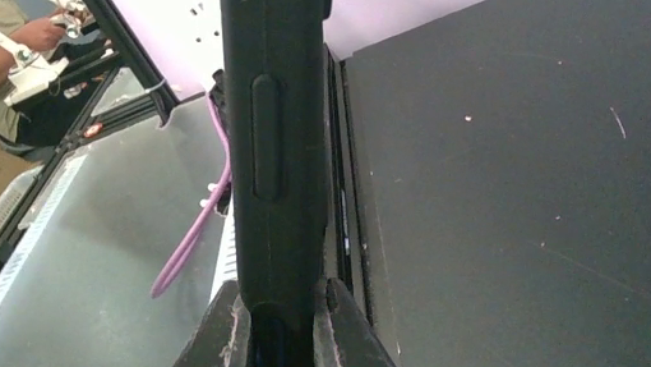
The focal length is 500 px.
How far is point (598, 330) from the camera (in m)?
0.304
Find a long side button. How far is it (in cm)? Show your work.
Location: (266, 137)
Edge pixels: (264, 73), (268, 200)
Apparent span = √((268 - 264)² + (200 - 73)²) = 127 px
Physical span ≈ 1.8 cm
Distance from the camera = focal length × physical span / apparent span = 500 × 1.8 / 127 = 7.1 cm
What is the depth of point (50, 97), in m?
1.416
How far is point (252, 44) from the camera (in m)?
0.064
